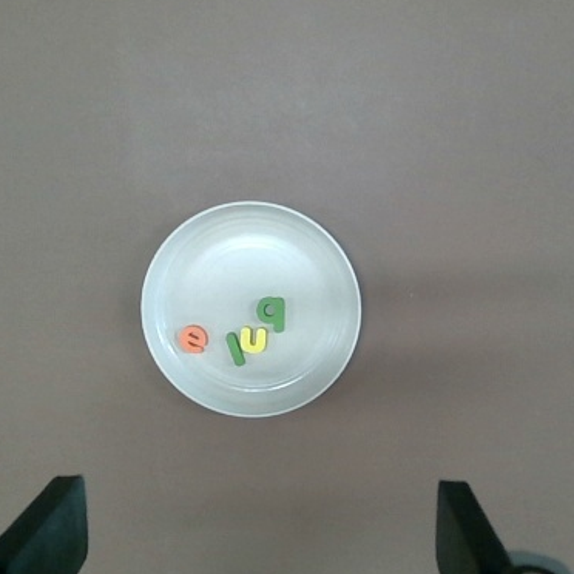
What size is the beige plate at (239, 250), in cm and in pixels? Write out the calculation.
True size ~ 19.8 cm
Edge pixels: (173, 231), (328, 386)
Size in pixels = sqrt((328 - 173)**2 + (386 - 231)**2) = 219 px
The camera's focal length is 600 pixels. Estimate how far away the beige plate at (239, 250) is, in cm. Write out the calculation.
Depth = focal length * true size / size in pixels = 600 * 19.8 / 219 = 54.2 cm
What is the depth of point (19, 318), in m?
0.566
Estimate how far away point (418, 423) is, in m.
0.573
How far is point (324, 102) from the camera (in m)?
0.533
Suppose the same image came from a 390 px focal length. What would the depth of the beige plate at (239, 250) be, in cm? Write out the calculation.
Depth = focal length * true size / size in pixels = 390 * 19.8 / 219 = 35.3 cm
